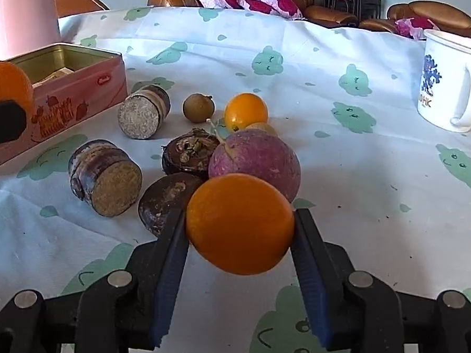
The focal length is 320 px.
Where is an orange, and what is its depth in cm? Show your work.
Pixel: (240, 221)
Endpoints: (194, 193), (285, 252)
Size in pixels = sqrt((285 - 194)**2 + (252 - 193)**2) = 108 px
Physical size ~ 3.7 cm
Distance from the camera = focal length * physical size / size in pixels = 320 * 3.7 / 108 = 11.0 cm
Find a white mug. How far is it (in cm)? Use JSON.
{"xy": [459, 67], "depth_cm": 26.4}
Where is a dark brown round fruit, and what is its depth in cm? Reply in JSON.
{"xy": [167, 195], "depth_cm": 16.5}
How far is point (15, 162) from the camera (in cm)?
21.6
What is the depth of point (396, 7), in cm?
334.6
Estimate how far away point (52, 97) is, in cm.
24.5
